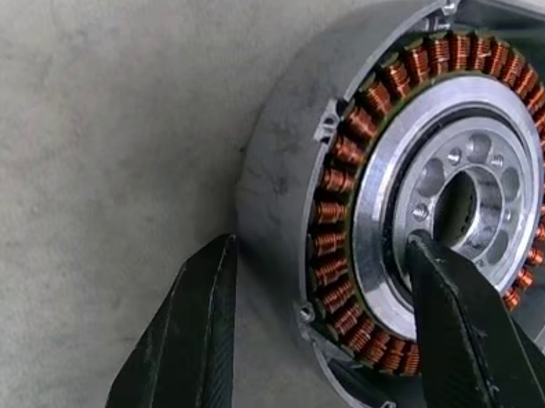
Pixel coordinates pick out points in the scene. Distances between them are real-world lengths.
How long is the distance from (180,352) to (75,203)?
0.114ft

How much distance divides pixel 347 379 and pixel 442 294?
38 mm

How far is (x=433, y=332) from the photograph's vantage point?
8.4 cm

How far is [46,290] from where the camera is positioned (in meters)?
0.091

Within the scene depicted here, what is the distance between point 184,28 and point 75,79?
2.2 cm

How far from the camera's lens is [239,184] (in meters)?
0.107

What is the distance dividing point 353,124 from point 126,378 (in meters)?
0.054

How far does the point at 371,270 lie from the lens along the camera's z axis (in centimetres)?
10.1

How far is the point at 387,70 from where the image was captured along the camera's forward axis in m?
0.101

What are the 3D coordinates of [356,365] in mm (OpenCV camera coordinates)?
(18, 34, 118)

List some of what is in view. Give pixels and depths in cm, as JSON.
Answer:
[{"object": "motor housing", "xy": [433, 218], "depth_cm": 11.1}]

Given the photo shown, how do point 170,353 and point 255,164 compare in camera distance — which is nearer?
point 170,353

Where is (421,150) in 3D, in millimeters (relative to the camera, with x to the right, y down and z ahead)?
(29, -10, 107)

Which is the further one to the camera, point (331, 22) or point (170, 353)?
point (331, 22)

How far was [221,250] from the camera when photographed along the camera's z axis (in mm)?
85

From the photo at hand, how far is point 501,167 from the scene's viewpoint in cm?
11.1

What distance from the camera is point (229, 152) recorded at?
0.105 meters
